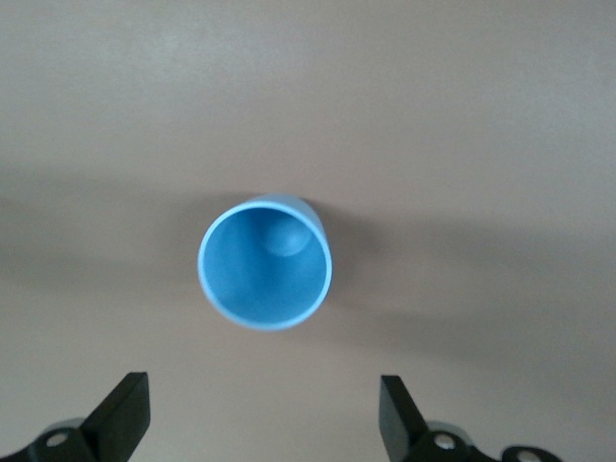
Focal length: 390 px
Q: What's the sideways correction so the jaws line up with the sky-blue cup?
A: 1.1 centimeters left
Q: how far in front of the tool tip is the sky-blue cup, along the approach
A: 15.7 centimeters
